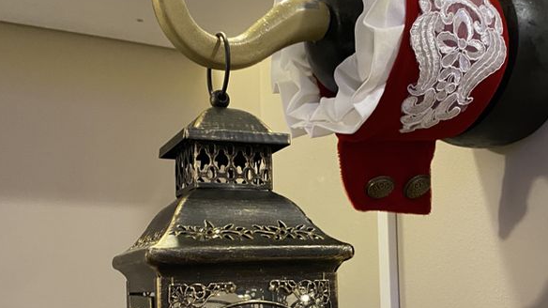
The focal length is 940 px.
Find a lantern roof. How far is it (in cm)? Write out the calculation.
Pixel: (228, 205)
Edges: (160, 210), (352, 248)
Apparent size = sqrt((352 - 160)**2 + (248 - 210)**2) = 196 px
True size ~ 10.6 cm
Depth = focal length * true size / apparent size = 940 * 10.6 / 196 = 50.8 cm
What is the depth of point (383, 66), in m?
0.44
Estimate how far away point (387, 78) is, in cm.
45.1
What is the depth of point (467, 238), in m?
0.62
